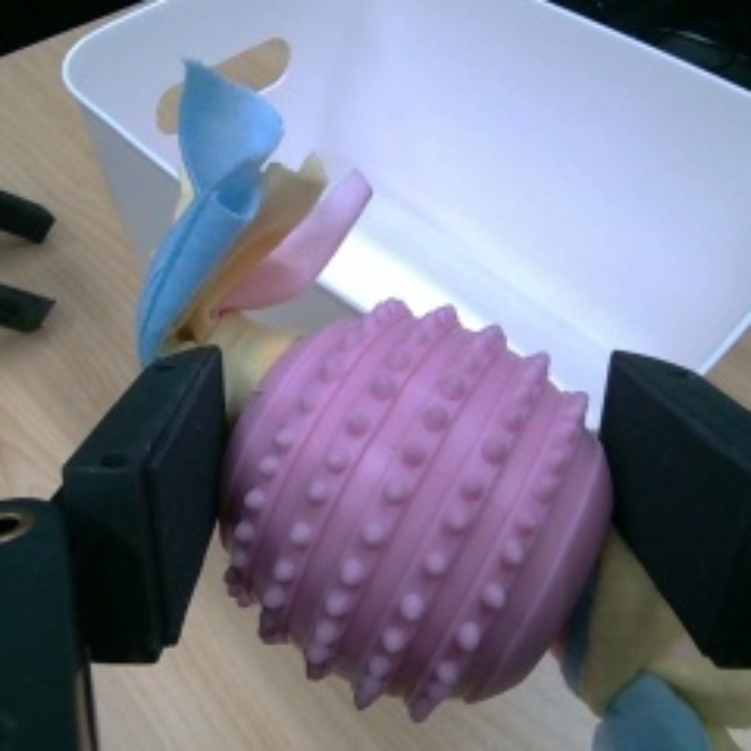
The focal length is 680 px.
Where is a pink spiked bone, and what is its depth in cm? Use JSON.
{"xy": [417, 502], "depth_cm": 8.3}
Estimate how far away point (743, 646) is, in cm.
7.3
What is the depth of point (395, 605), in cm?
8.3
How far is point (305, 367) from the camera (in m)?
0.093
